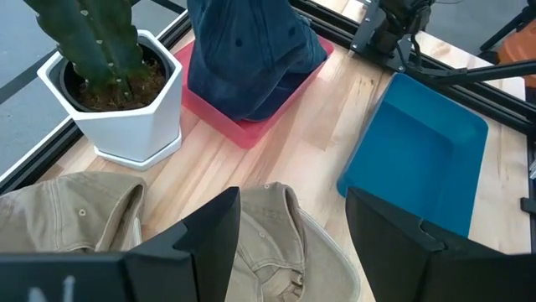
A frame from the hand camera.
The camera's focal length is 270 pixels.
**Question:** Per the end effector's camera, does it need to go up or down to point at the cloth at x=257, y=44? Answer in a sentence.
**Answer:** In image space, the end effector points at the cloth at x=257, y=44 after moving up.

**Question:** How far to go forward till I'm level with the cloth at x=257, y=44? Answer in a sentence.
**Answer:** Projected onto the approach axis, the distance from the fingertips to the cloth at x=257, y=44 comes to 233 mm.

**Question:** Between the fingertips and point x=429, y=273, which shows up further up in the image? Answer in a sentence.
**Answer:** The fingertips are further up in the image.

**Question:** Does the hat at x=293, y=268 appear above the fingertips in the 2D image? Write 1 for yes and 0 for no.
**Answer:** 0.

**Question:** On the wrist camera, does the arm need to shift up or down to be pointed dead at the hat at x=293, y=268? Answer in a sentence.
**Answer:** In the wrist camera image, pointing straight at the hat at x=293, y=268 requires the gripper to move down.

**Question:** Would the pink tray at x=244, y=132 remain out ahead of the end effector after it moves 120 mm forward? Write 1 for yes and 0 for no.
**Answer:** 1

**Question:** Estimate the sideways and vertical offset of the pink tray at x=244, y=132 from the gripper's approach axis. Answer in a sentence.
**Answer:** It's 48 mm left and 50 mm down in the gripper's frame.

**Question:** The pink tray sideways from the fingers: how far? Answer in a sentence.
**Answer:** The lateral shift required before the jaws line up with the pink tray is 48 mm left.

